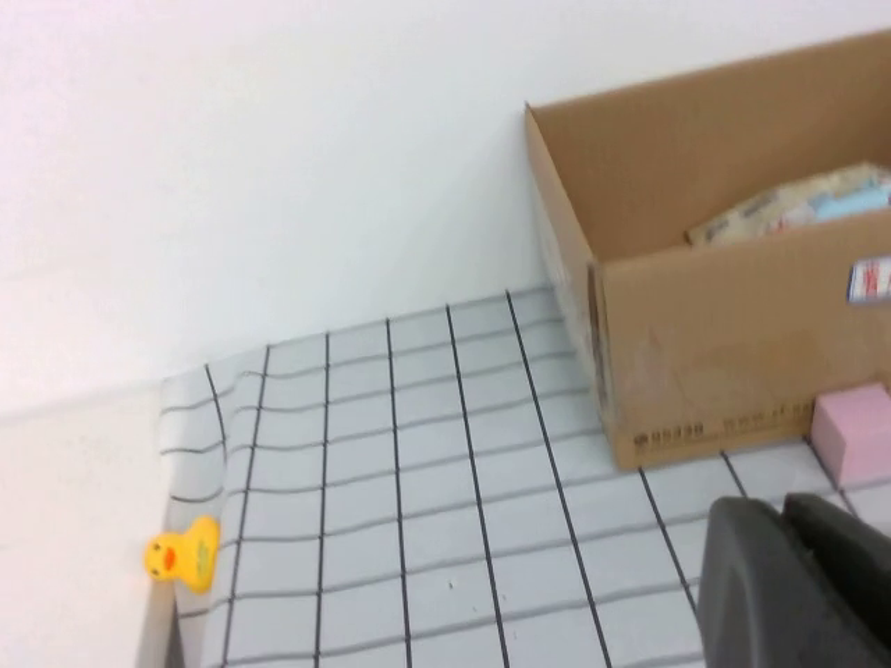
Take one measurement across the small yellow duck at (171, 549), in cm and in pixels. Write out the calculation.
Actual size ≈ 4.4 cm
Edges: (147, 545), (215, 557)
Size in pixels = sqrt((215 - 147)^2 + (557 - 545)^2) = 69 px
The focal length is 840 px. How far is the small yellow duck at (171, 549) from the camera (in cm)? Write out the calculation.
Distance = focal length * actual size / size in pixels = 840 * 4.4 / 69 = 53.6 cm
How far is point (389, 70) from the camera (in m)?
0.559
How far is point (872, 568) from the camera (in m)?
0.091
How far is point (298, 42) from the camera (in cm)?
54.2
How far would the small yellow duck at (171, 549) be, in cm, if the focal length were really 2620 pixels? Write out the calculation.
Distance = focal length * actual size / size in pixels = 2620 * 4.4 / 69 = 167.1 cm
